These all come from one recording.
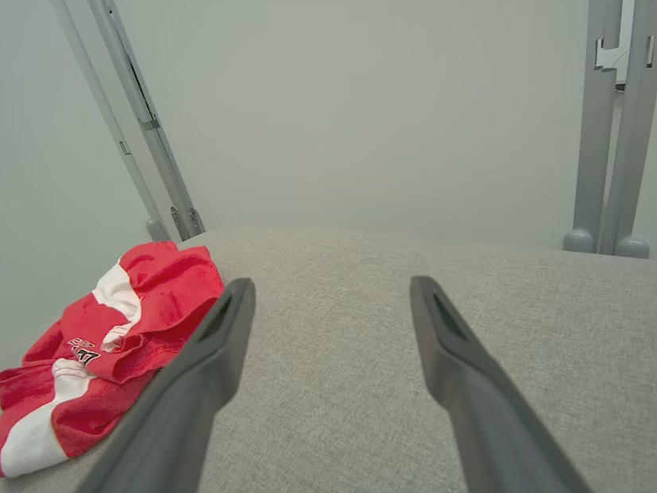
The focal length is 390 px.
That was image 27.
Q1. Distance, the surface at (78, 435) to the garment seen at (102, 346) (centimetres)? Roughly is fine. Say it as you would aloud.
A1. eight centimetres

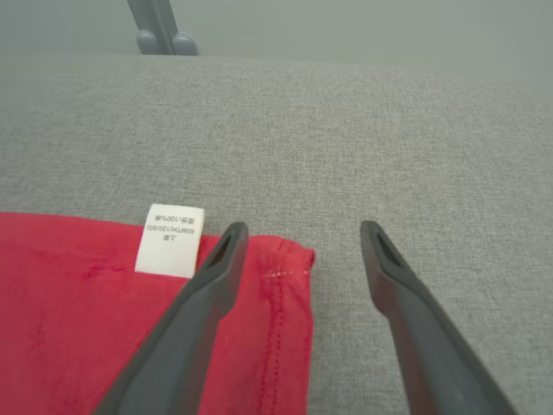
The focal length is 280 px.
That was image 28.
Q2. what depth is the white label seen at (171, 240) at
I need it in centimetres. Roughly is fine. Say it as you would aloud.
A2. thirteen centimetres

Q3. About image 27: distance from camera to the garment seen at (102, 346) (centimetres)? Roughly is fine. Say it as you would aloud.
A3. thirty-one centimetres

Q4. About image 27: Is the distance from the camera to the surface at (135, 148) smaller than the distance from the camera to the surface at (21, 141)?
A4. nope

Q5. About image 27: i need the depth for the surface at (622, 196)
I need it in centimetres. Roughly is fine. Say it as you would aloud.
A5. fifty-six centimetres

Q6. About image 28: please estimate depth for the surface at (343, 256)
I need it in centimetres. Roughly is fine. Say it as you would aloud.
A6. fifteen centimetres

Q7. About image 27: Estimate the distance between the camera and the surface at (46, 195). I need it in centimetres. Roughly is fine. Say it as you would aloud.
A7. ninety centimetres

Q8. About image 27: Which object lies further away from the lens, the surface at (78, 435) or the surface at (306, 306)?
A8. the surface at (306, 306)

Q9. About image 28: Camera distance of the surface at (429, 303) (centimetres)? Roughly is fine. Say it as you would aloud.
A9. seven centimetres

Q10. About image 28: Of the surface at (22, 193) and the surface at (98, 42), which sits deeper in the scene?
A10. the surface at (98, 42)

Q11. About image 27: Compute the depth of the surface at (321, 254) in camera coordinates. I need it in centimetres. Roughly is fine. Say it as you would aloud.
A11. forty-four centimetres

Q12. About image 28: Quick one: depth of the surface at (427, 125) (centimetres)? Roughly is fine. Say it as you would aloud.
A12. twenty-one centimetres

